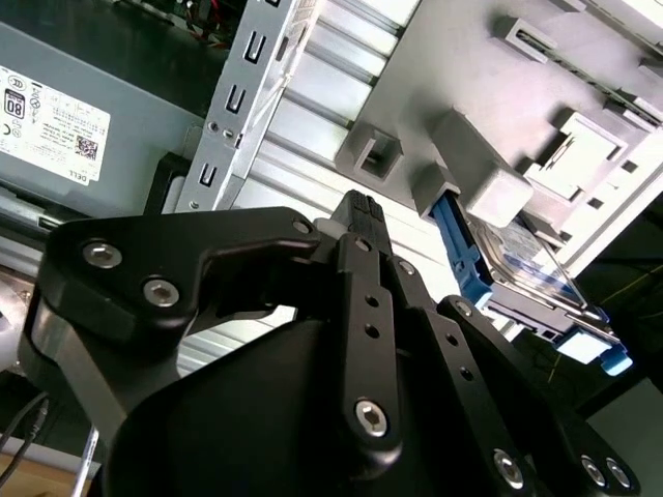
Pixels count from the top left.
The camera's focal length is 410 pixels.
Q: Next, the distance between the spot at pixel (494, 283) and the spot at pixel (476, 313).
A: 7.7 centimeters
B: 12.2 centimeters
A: B
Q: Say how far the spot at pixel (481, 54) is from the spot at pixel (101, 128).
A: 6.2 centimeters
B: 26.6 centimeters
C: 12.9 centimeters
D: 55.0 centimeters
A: B
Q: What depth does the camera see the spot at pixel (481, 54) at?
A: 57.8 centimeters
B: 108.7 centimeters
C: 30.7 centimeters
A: C
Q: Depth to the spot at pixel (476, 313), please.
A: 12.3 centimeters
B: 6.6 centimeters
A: A
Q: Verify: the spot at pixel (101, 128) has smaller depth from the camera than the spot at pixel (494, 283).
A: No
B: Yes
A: B
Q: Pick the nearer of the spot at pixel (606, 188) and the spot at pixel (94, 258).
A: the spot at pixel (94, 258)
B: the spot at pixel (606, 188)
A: A
